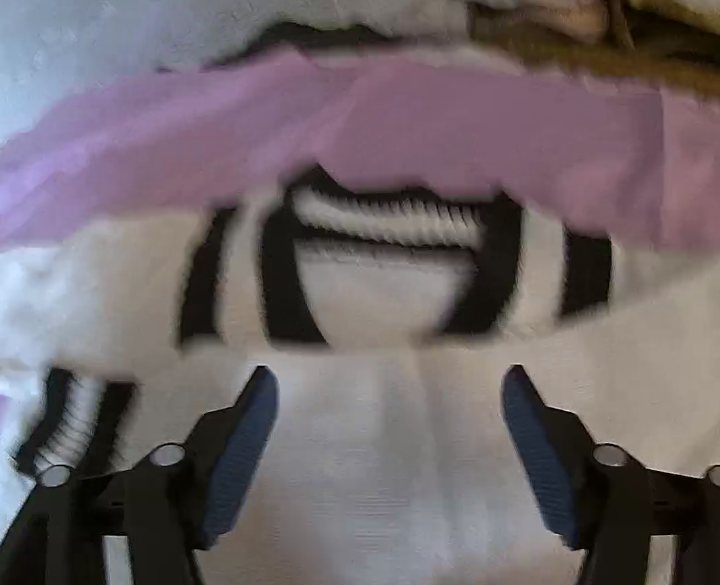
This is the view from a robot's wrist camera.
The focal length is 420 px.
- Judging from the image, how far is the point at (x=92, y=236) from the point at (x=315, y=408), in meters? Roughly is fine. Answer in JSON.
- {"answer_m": 0.22}
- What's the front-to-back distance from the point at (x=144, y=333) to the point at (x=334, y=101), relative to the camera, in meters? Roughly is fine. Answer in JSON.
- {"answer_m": 0.11}
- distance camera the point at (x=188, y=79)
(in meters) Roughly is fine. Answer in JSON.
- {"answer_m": 0.41}
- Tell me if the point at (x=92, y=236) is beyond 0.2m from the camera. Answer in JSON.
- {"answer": true}
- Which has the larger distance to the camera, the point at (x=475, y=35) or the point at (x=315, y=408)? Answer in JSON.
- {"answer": "point at (x=475, y=35)"}
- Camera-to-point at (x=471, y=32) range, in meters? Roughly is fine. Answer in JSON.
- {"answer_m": 0.40}
